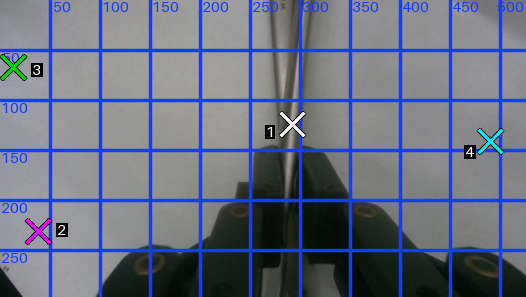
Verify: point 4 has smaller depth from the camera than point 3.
Yes.
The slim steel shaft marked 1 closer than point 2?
Yes.
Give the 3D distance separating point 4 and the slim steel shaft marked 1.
Approximately 3.2 inches.
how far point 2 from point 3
Roughly 3.5 inches in a straight line.
